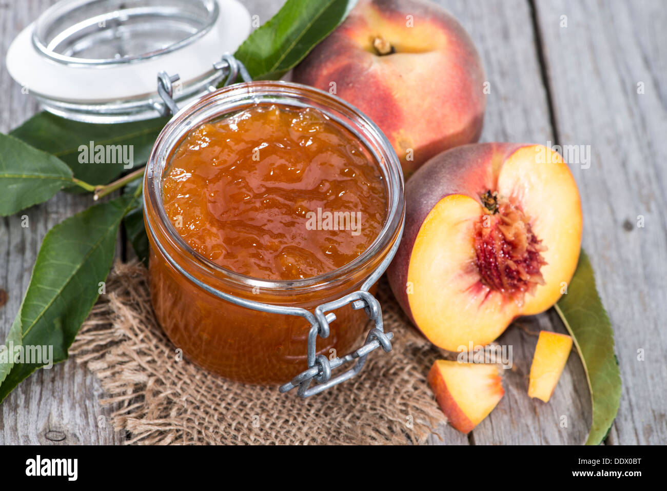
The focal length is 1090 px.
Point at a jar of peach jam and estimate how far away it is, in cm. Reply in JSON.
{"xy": [260, 295], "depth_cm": 36.1}
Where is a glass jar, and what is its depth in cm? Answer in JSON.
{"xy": [213, 284], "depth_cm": 36.5}
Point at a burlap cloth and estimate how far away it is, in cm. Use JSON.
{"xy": [246, 407], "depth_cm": 40.8}
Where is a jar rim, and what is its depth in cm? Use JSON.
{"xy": [287, 98], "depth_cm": 41.3}
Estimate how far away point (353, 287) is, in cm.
37.6
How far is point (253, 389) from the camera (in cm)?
41.5
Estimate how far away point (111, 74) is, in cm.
45.1
